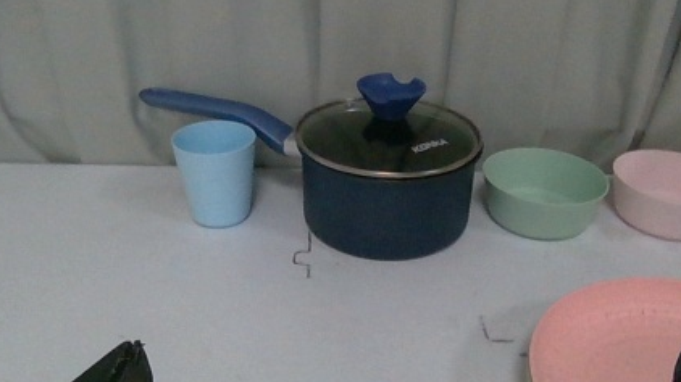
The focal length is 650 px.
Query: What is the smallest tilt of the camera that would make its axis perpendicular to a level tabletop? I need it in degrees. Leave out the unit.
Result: 61
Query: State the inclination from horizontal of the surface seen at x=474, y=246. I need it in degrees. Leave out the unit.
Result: 0
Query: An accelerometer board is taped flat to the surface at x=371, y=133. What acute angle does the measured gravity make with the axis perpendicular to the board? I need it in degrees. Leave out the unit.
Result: 5
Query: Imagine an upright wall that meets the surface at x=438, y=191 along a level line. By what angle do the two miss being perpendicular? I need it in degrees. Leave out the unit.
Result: 84
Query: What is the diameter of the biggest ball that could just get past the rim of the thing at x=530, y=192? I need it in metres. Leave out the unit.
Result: 0.108
